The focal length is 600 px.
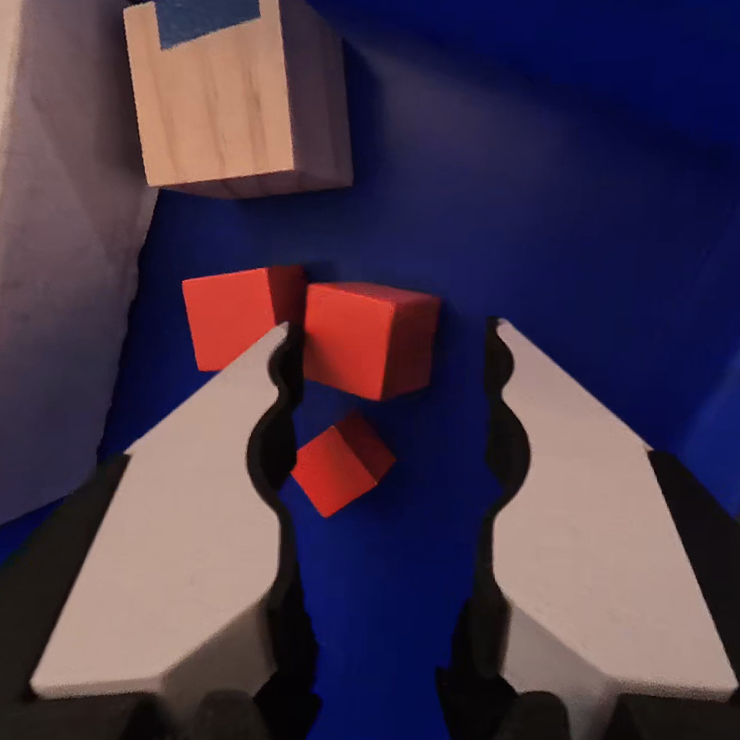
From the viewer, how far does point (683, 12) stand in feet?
0.314

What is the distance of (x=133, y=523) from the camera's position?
83 mm

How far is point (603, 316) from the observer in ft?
0.509

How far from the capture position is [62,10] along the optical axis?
140mm

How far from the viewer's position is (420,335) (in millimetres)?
156

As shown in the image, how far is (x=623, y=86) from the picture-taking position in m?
0.132

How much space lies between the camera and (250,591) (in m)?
0.072

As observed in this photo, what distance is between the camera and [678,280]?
14.8 cm

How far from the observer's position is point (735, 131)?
5.05 inches
